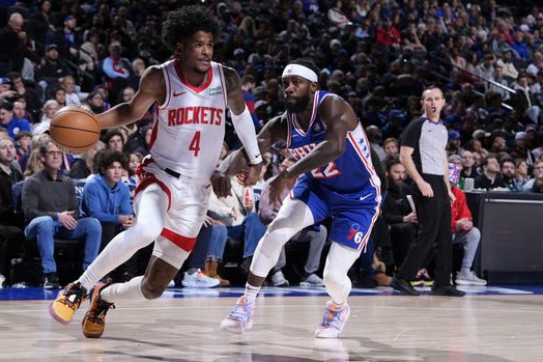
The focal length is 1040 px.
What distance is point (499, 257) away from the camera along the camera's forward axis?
1279 centimetres

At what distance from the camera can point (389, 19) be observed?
72.6 feet

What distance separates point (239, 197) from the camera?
1167cm

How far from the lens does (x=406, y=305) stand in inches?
372

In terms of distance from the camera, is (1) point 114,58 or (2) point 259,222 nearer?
(2) point 259,222

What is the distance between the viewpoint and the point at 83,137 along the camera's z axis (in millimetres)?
5975

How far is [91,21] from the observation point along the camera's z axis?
1718 cm

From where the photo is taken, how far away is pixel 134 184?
11.3m

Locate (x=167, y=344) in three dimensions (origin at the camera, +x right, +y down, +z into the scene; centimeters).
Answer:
(-62, 98, 622)

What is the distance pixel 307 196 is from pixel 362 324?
1231 millimetres

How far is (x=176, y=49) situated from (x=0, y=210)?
182 inches

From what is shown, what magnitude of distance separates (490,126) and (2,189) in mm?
10594

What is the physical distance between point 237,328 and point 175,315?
138 cm

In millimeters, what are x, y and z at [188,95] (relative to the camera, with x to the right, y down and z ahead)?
(-488, -497, 6079)

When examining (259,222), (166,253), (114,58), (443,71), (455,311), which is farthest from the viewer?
(443,71)

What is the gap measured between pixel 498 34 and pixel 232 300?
15300mm

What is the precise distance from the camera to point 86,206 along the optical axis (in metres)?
10.4

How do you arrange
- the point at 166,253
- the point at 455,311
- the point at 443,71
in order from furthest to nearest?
the point at 443,71, the point at 455,311, the point at 166,253

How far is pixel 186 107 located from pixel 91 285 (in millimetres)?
1188

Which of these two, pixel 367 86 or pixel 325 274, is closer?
pixel 325 274

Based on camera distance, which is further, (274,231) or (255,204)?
(255,204)

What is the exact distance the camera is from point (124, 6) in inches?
694

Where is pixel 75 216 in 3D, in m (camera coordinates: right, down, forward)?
(-1.96, 0.35, 10.34)
